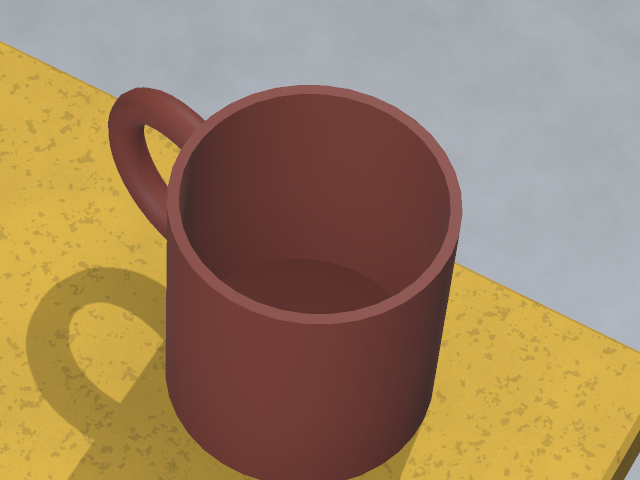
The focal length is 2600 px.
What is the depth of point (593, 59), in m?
1.844
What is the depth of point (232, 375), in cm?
66.2
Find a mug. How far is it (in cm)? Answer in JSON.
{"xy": [299, 243], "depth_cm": 72.9}
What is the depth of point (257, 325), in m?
0.638
